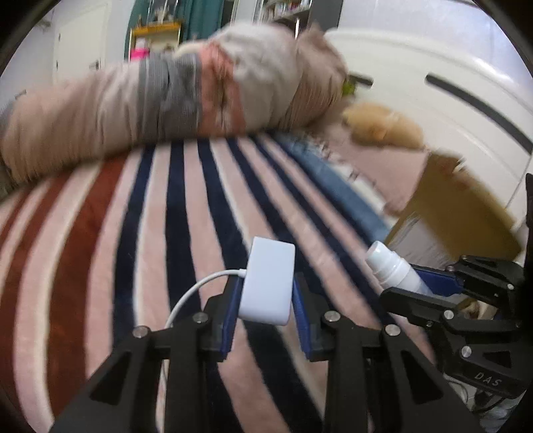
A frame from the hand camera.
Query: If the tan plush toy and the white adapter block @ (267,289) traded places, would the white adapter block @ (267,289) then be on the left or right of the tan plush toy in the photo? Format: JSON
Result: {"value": "right"}
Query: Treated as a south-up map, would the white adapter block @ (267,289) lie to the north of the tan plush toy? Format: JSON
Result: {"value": "yes"}
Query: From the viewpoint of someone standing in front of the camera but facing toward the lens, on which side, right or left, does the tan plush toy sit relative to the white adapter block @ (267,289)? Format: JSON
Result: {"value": "left"}
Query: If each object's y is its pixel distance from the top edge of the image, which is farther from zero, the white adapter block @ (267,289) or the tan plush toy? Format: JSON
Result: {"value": "the white adapter block"}
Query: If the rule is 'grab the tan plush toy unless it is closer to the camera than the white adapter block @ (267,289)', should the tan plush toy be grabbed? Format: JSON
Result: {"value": "yes"}
